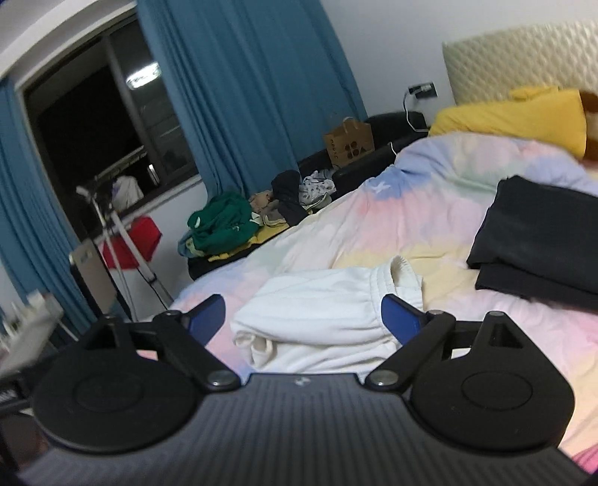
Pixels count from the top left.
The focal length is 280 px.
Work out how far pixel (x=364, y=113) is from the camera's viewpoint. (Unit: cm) 200.9cm
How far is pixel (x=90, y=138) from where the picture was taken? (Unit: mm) 1603mm
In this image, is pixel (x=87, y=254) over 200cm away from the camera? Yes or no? no
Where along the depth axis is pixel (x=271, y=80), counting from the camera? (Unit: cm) 173.2cm
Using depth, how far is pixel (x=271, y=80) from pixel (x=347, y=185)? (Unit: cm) 102.4cm
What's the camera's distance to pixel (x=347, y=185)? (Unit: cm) 133.1cm
